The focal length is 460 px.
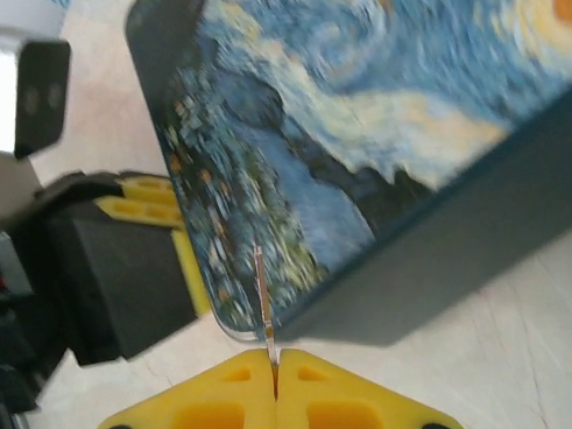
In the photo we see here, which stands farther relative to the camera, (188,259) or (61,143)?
(61,143)

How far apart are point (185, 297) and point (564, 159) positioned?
0.424ft

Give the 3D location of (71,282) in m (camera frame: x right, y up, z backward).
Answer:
(-0.082, -0.026, -0.171)

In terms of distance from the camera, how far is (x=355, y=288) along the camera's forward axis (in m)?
0.119

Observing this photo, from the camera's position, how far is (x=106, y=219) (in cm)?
16.2

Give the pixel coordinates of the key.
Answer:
(263, 297)

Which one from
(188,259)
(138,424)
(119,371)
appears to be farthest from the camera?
(119,371)

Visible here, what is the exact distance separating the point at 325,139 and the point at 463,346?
0.305ft

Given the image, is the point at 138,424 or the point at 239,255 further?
the point at 239,255

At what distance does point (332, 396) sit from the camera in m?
0.072

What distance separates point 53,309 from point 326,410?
0.443 ft

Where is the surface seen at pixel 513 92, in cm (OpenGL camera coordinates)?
(4.5, 2.4, -9.1)

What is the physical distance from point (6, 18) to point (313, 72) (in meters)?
0.664

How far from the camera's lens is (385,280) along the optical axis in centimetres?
12.2

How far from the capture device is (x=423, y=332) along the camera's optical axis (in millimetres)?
174

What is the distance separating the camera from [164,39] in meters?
0.181

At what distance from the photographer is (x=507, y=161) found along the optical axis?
3.76 inches

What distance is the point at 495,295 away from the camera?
0.159 meters
